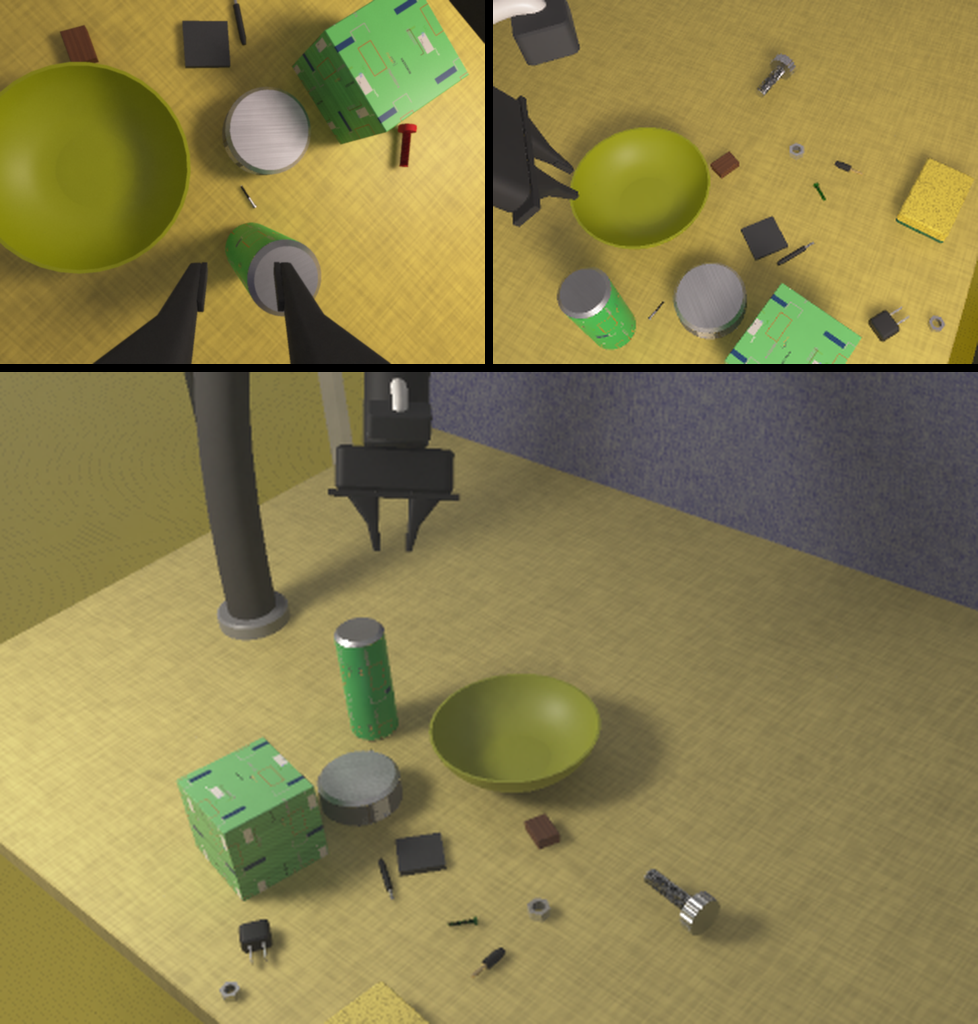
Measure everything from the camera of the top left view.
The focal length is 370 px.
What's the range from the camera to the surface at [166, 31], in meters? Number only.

0.372

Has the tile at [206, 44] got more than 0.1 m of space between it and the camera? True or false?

True

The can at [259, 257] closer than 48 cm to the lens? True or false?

True

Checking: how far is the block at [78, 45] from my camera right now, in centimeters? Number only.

34.6

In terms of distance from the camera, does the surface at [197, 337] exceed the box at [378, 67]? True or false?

True

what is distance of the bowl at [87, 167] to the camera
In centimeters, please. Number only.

35.3

